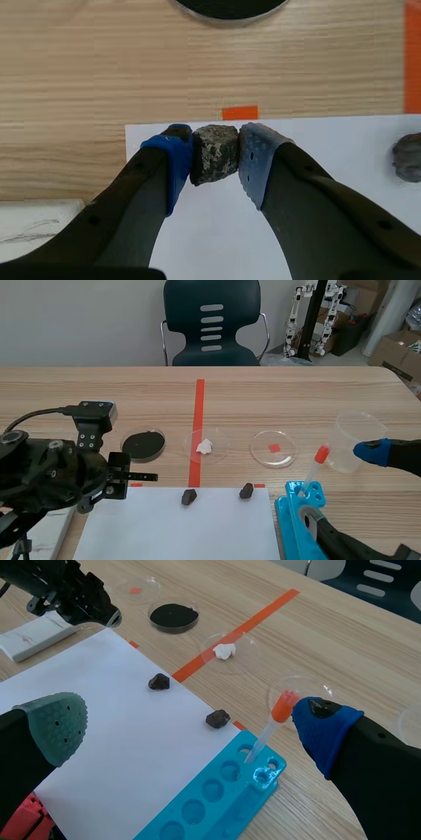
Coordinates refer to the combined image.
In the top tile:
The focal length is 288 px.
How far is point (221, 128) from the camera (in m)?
0.151
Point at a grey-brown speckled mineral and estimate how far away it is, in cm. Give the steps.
Location: (214, 153)
Edge pixels: (213, 182), (217, 124)
Apparent size = √((217 - 213)² + (182 - 124)²) = 58 px
Physical size ≈ 3.0 cm
Distance = focal length · physical size / apparent size = 288 · 3.0 / 58 = 14.9 cm
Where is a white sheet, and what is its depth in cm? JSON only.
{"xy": [333, 153], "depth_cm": 16.0}
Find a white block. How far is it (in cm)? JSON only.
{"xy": [23, 226], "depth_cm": 15.4}
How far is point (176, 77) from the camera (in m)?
0.160
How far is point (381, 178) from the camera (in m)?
0.160
